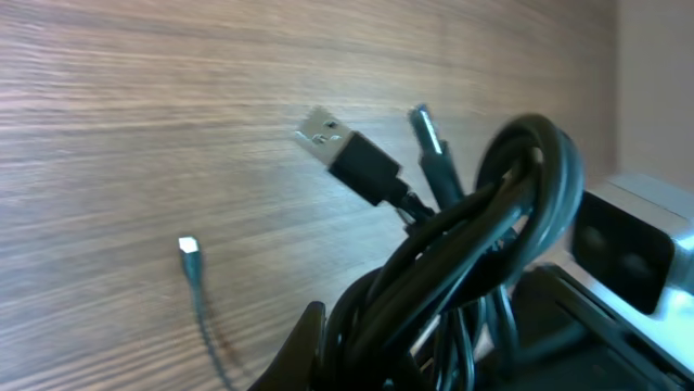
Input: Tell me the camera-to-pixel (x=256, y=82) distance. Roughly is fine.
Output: 0.24 m.
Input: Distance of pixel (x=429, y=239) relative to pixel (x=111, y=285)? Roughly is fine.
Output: 0.19 m.
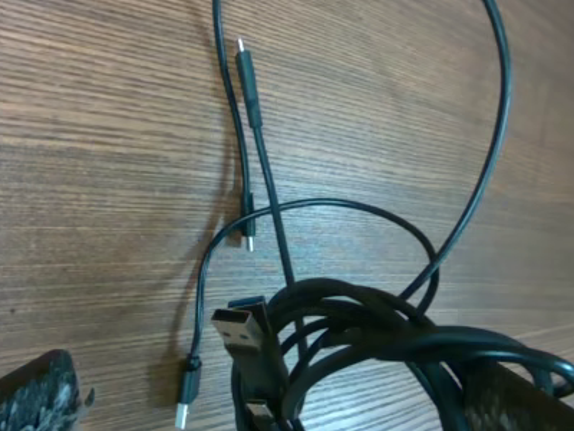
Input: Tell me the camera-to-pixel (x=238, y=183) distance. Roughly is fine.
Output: 0.23 m.
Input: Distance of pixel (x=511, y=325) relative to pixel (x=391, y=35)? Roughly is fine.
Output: 0.27 m.
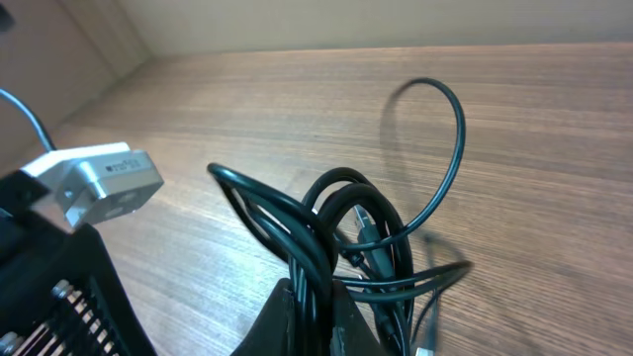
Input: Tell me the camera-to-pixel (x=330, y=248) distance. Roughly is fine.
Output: 0.09 m.
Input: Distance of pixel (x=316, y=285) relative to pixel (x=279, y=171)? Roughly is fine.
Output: 0.31 m.
